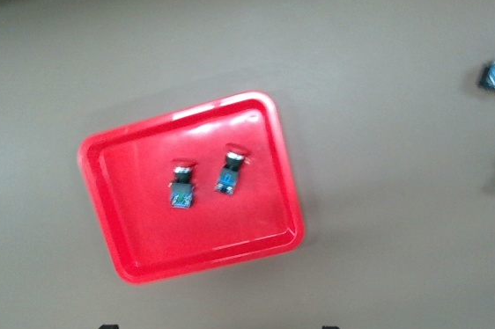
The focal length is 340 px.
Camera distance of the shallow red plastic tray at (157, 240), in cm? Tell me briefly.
Its depth is about 60.5 cm.

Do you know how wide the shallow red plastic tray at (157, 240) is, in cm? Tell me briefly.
That'd be about 33.1 cm.

